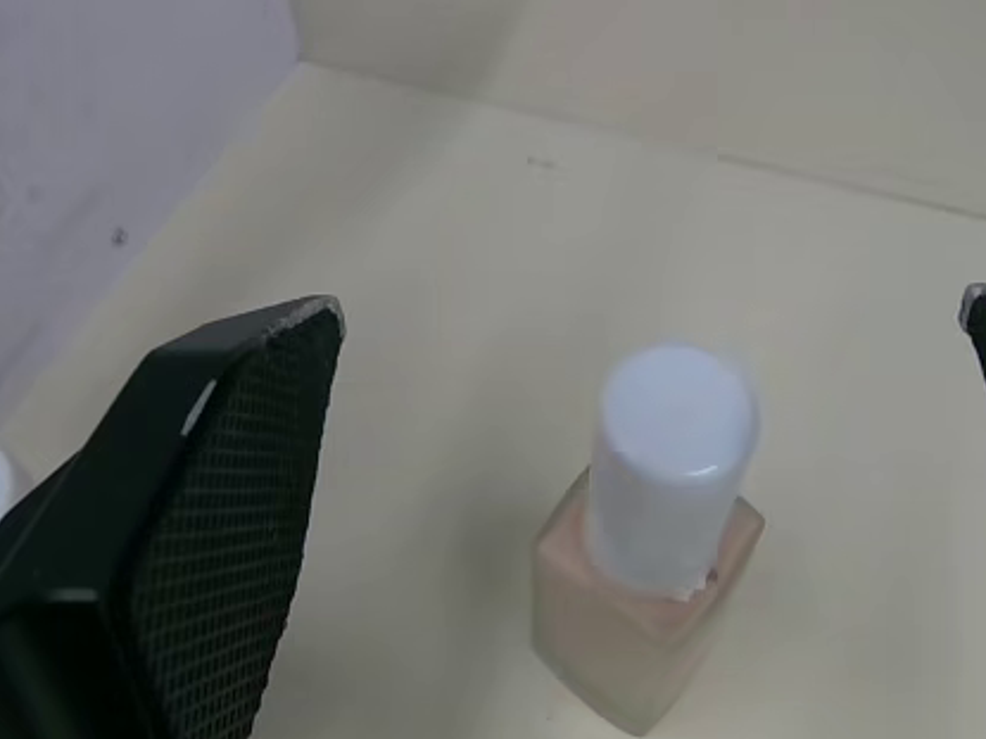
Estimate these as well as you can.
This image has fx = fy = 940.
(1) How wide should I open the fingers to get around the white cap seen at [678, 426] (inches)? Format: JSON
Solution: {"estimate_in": 0.9}
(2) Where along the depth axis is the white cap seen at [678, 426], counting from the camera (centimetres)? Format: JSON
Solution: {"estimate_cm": 13.3}
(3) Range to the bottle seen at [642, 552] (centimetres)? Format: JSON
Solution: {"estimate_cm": 14.9}
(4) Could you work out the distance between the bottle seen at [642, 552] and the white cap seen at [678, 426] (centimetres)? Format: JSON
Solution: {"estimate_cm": 2.8}
